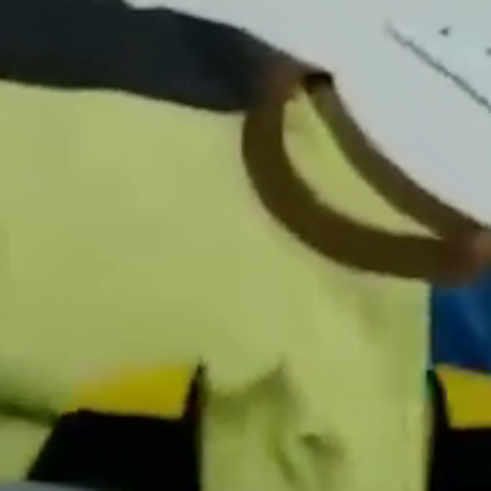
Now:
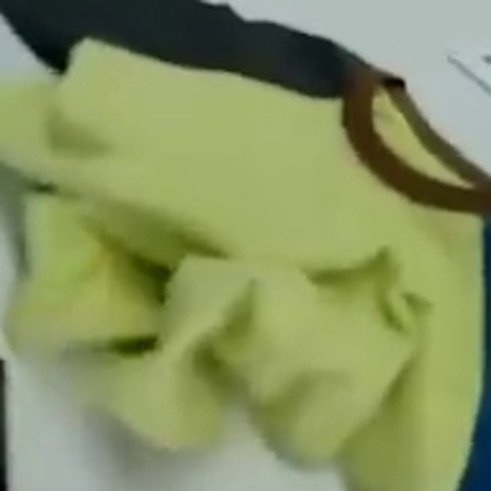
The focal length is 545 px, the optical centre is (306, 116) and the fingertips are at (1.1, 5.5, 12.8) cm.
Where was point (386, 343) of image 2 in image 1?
out of view
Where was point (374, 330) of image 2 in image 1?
[263, 488]
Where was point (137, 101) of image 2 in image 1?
out of view
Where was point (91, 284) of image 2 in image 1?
out of view
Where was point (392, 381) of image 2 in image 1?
out of view
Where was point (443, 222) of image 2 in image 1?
[372, 289]
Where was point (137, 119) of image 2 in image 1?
out of view
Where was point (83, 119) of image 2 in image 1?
out of view
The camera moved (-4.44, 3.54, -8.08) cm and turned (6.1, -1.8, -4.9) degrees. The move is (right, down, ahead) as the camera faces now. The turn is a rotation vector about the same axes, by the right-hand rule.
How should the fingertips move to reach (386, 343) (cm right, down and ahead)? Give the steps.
Match in image 1: out of view, so can't triangulate
Estimated depth ≈ 19.7 cm
Right of the camera ≈ 3.1 cm
Down from the camera ≈ 8.8 cm
Offset = (right, down, depth) − fingertips = (3.1, 8.8, 19.7) − (1.1, 5.5, 12.8) = (2.0, 3.3, 6.9) cm
Between the fingers? no
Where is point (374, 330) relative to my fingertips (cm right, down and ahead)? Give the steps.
Match in image 1: (263, 488)
Lens distortion: too large to triangulate
Estimated depth ≈ 20.0 cm
Right of the camera ≈ 2.6 cm
Down from the camera ≈ 8.3 cm
Offset = (right, down, depth) − fingertips = (2.6, 8.3, 20.0) − (1.1, 5.5, 12.8) = (1.5, 2.8, 7.2) cm
Between the fingers? no
